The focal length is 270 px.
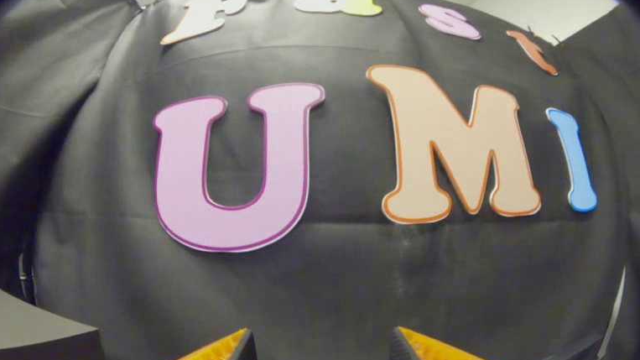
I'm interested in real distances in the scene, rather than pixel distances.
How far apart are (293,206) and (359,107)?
0.807 ft

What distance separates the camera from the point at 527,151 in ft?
1.66

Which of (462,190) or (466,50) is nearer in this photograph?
(462,190)

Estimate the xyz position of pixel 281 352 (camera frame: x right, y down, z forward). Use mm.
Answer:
(-65, 310, 354)

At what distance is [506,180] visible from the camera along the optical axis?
1.546ft

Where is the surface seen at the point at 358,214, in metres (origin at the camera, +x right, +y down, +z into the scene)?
(0.062, 0.062, 0.434)

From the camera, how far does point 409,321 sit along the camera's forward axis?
0.38 metres

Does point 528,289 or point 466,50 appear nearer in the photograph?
point 528,289

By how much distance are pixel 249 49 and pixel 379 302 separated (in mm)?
652

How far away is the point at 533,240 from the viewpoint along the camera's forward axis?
0.43 metres

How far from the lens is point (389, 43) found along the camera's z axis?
58.3 cm

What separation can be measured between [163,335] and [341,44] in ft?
2.54

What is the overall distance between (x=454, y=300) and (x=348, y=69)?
1.806 ft

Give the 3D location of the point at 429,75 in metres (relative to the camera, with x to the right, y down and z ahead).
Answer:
(0.243, -0.284, 0.552)

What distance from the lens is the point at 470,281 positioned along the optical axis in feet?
1.32

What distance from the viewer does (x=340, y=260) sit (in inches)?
16.05

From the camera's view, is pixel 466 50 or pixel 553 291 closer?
pixel 553 291

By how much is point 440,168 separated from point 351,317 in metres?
0.33

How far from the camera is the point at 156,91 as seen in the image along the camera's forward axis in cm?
52.6

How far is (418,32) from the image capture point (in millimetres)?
619

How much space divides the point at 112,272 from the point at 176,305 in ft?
0.54
